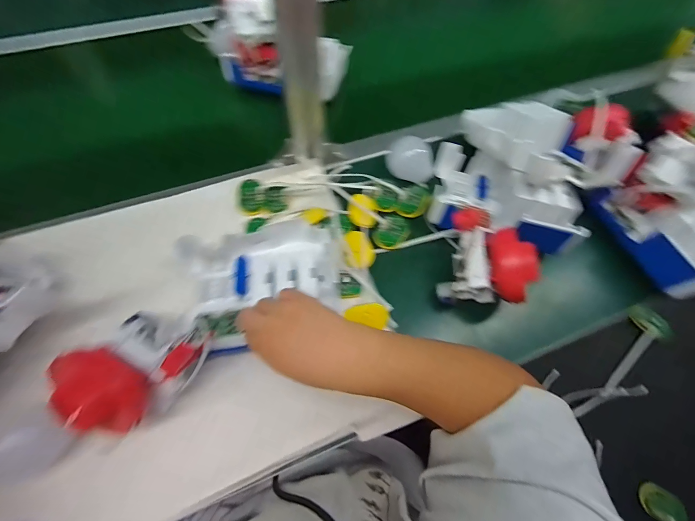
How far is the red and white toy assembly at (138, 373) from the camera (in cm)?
29.1
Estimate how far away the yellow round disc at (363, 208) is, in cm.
41.8
